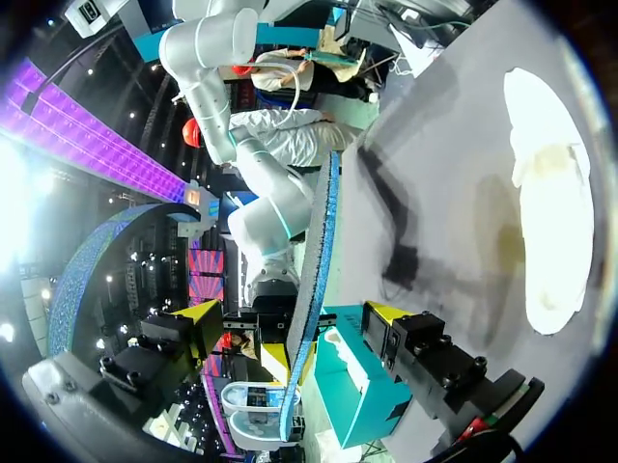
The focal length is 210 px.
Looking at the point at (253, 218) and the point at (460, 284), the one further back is the point at (253, 218).
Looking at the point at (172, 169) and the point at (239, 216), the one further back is the point at (172, 169).
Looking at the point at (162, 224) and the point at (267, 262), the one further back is the point at (162, 224).
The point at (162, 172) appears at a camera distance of 4.24 m.
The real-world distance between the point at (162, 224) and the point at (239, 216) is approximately 5.88 m.
